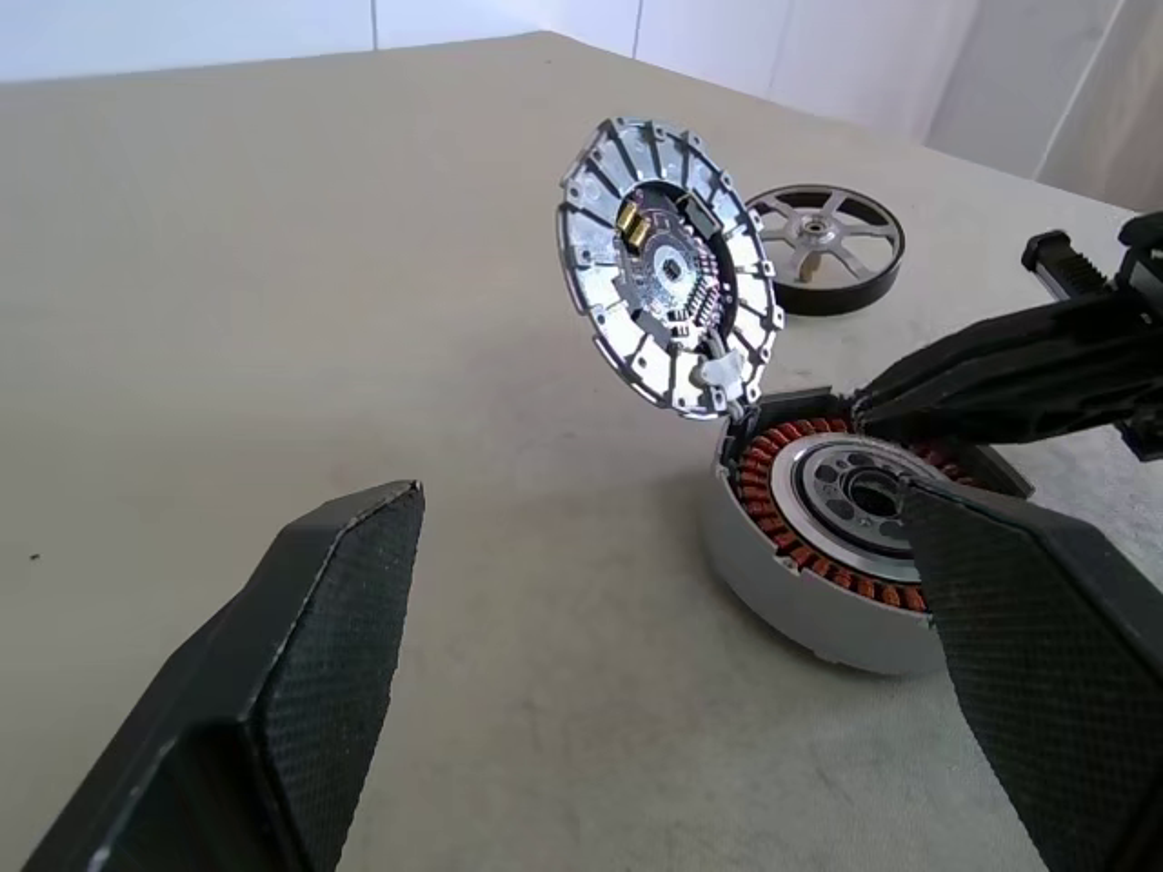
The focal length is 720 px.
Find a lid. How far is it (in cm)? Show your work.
Location: (664, 262)
Edges: (623, 119), (712, 417)
Span in the image = √((712 - 623)² + (417 - 119)²) = 311 px
Physical span ≈ 8.1 cm
Distance from the camera = focal length × physical span / span in the image = 720 × 8.1 / 311 = 18.8 cm
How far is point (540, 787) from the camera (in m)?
0.149
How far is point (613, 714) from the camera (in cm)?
16.3
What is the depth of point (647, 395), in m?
0.181
